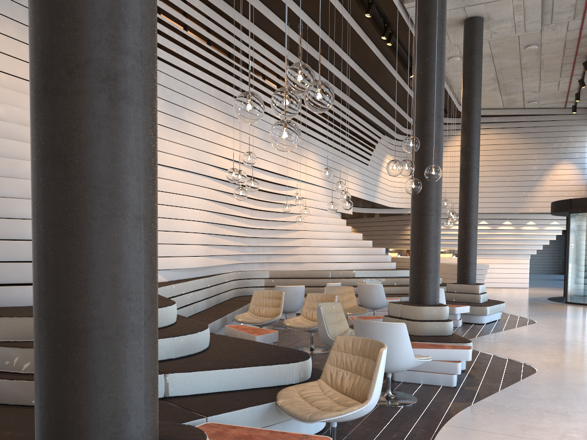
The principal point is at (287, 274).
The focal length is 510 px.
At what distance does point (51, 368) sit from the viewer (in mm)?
1471

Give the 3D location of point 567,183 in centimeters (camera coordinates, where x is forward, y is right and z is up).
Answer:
(1694, 937, 305)

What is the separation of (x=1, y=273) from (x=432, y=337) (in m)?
4.54

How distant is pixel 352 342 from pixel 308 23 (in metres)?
7.82

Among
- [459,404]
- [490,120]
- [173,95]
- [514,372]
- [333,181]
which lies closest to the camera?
[459,404]

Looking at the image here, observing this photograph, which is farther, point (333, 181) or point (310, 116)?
point (333, 181)

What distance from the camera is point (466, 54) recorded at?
10.1 m

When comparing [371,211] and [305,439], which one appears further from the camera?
[371,211]

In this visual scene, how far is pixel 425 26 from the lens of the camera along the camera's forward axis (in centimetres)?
613

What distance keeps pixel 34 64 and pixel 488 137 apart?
18.2m

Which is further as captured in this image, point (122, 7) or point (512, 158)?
point (512, 158)

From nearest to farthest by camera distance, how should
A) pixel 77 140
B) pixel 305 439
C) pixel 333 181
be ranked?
1. pixel 77 140
2. pixel 305 439
3. pixel 333 181

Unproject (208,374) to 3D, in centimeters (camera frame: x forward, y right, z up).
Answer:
(349, -54, -69)

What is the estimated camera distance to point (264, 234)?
1067 centimetres

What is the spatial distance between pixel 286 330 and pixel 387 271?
4205 millimetres

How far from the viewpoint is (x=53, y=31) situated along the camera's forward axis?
1413 millimetres

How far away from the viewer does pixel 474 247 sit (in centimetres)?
1022

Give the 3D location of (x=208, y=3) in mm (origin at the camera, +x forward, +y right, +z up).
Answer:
(7928, -1243, 4261)

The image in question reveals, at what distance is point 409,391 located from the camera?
4995mm

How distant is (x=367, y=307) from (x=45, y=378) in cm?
827

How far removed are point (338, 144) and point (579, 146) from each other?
9272 mm

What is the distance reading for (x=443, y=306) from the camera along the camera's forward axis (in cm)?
614

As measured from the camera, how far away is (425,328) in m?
6.05
